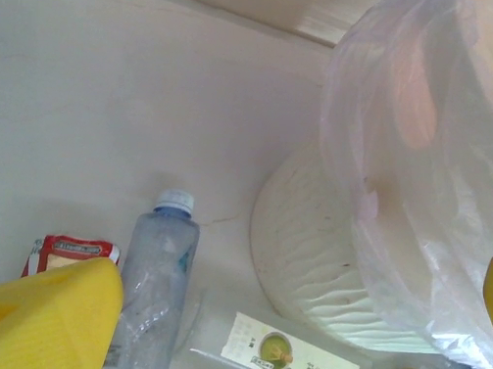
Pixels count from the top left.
Left/right direction to push the red packet to the thin white liner: right.
the white box seen at (276, 350) is the destination; in depth from the camera, the thin white liner goes farther
The photo shows the red packet, relative to the white box seen at (276, 350), on the left.
Toward the white box seen at (276, 350), the thin white liner must move in the image in this vertical direction: down.
